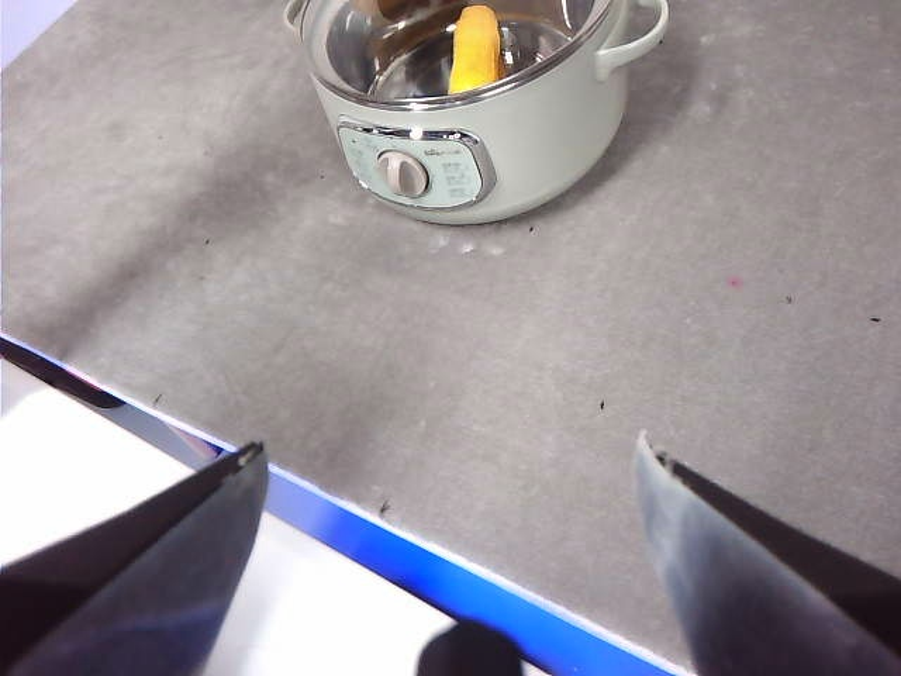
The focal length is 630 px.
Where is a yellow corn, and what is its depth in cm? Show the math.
Position in the image: (476, 35)
Edges: (454, 49), (500, 49)
Span in pixels = 500 - 454 = 46 px
Real span ≈ 3.9 cm
Depth = focal length × real span / span in pixels = 630 × 3.9 / 46 = 53.4 cm
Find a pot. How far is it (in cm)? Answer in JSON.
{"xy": [483, 154], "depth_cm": 43.6}
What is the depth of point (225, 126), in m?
0.664
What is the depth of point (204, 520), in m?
0.100
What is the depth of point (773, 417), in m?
0.399
